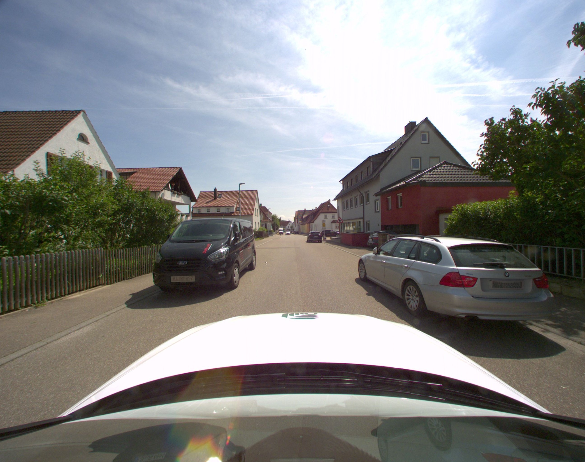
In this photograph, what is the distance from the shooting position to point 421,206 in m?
14.8

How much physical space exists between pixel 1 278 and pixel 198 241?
133 inches

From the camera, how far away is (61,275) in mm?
5074

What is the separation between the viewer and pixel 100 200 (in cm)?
685

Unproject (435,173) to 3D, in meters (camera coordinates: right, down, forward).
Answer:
(10.51, -4.21, 16.51)

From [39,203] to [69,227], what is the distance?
51.0 inches

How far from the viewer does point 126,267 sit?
7010mm

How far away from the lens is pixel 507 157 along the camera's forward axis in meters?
6.58

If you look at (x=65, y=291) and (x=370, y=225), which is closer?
(x=65, y=291)

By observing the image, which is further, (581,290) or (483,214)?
(483,214)

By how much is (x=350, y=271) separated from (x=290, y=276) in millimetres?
2447

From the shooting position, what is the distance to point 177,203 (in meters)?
30.9

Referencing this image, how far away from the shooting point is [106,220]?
7000mm

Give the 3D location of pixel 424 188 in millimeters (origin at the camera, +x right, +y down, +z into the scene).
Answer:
(8679, -2747, 14823)

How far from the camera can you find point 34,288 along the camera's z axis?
4576mm

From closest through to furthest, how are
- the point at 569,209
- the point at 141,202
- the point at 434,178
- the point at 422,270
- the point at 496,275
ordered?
the point at 496,275 < the point at 422,270 < the point at 569,209 < the point at 141,202 < the point at 434,178

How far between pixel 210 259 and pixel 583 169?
9588mm

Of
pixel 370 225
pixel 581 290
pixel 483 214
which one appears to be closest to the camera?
pixel 581 290

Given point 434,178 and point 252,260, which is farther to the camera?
point 434,178

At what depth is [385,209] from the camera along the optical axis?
20120 mm

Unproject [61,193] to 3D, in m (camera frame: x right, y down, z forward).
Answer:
(-6.25, -0.94, 5.82)

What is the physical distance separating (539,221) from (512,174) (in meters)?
1.83

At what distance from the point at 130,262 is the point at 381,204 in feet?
64.1
